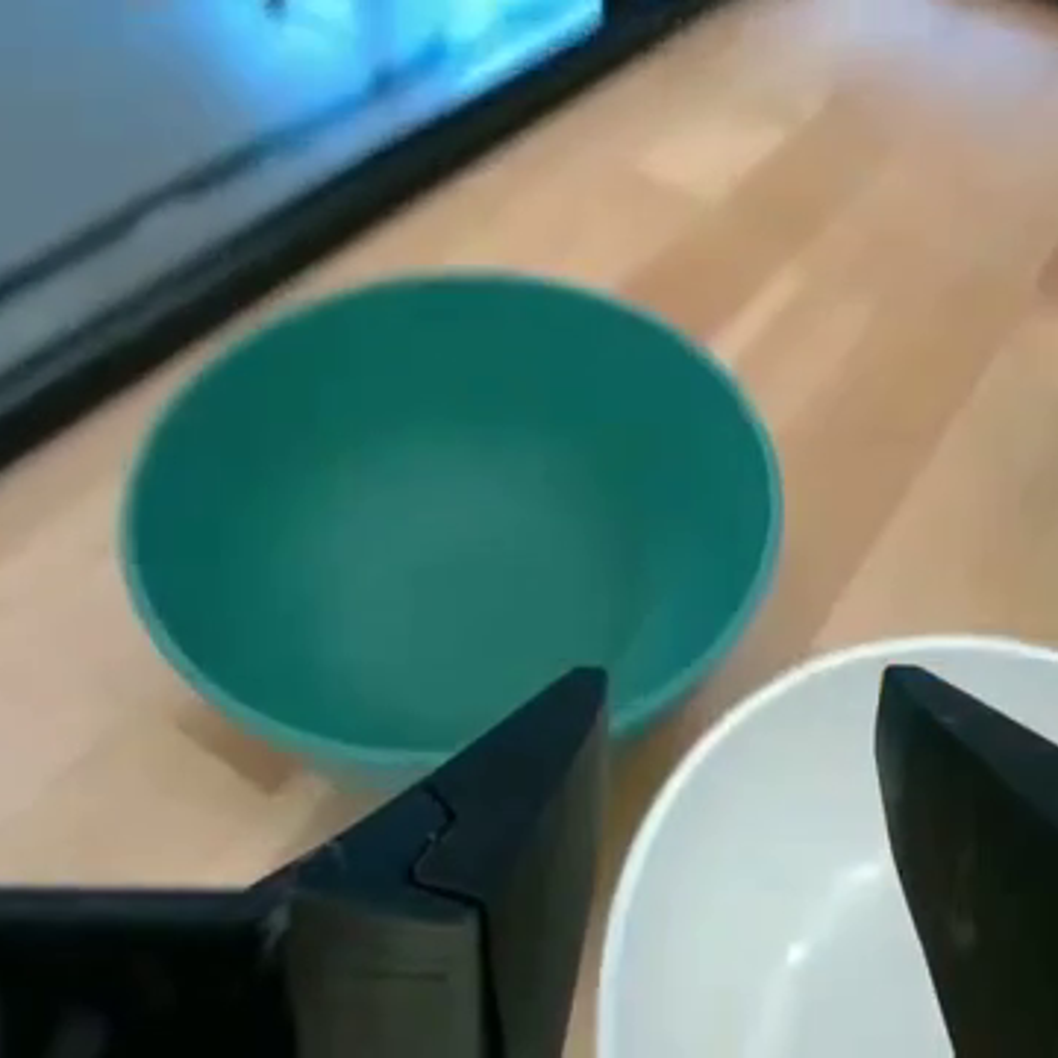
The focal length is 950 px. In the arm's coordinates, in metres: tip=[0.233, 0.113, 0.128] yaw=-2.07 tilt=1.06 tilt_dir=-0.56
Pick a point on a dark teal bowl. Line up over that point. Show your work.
Dark teal bowl: pixel (448, 530)
Where the gripper would land: (656, 947)
Gap right in the picture ≈ -0.060 m
Gap up in the picture ≈ 0.133 m
Picture right, in the arm's axes = (cos(yaw), sin(yaw)) = (cos(-2.07), sin(-2.07)) = (-0.479, -0.878)
Picture up, in the arm's axes = (-sin(yaw), cos(yaw)) = (0.878, -0.479)
Move = gap right × picture right + gap up × picture up = -0.060 × (-0.479, -0.878) + 0.133 × (0.878, -0.479) = (0.146, -0.011) m
Target = tip + move = (0.233, 0.113) + (0.146, -0.011) = (0.379, 0.102) m
Length of the move = √(0.146² + (-0.011)²) = 0.146 m
Lined up before moving (within 0.02 m)? 0.146 ≥ 0.02, so no
